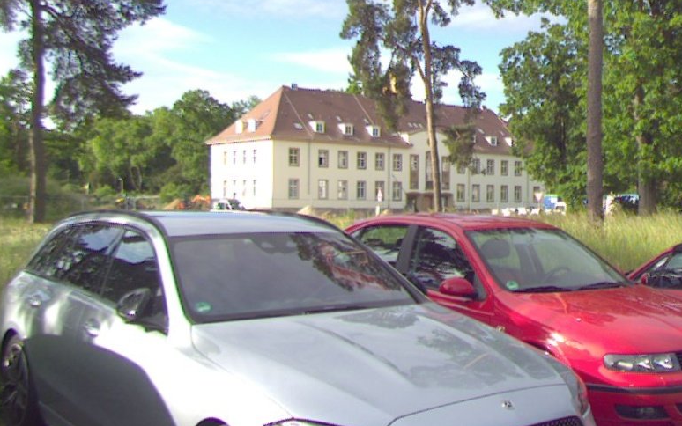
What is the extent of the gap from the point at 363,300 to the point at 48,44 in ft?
138

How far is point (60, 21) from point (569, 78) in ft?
133

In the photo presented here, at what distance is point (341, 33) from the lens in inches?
2266

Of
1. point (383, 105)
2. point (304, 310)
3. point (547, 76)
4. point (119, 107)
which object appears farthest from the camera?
point (547, 76)

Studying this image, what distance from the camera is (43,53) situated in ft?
142

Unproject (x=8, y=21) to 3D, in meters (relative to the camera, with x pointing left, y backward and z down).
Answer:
(14.83, -43.21, -8.44)

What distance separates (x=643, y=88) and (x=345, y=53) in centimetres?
1945

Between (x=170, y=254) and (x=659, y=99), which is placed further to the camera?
(x=659, y=99)

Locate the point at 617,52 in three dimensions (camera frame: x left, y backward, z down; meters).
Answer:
(-14.71, -44.85, -8.27)

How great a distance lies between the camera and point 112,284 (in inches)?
227

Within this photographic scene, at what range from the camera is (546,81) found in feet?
239

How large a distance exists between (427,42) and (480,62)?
12.5ft

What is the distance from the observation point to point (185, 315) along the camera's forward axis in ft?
14.4

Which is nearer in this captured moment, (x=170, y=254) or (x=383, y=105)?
(x=170, y=254)

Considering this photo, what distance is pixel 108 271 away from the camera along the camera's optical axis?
5.25 m

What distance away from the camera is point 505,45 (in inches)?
3006

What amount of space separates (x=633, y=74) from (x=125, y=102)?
27.2 meters

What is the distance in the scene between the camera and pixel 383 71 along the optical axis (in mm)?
58730

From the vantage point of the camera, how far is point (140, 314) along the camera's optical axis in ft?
14.4

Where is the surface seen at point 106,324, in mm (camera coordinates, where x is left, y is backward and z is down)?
(1217, -4976, 569)

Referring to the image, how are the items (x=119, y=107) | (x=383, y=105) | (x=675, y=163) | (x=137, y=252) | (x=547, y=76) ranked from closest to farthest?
(x=137, y=252) → (x=675, y=163) → (x=119, y=107) → (x=383, y=105) → (x=547, y=76)

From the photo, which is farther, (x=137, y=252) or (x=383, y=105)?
(x=383, y=105)

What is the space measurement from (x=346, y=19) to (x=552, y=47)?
79.8 ft
